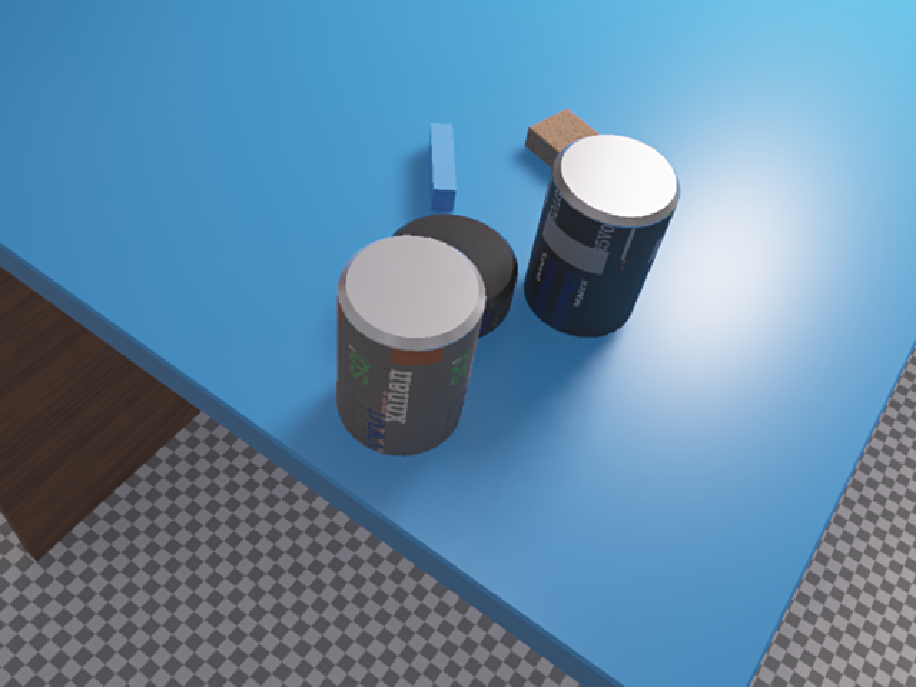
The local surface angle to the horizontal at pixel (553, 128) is 0 deg.
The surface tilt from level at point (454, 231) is 0 deg.
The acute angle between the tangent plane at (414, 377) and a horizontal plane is 90 deg.
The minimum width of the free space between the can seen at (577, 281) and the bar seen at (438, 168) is 7 cm.
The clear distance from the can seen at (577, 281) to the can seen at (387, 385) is 7 cm.
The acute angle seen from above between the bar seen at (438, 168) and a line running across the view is 88 deg.
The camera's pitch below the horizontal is 53 deg.
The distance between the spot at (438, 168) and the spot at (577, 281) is 15 cm.
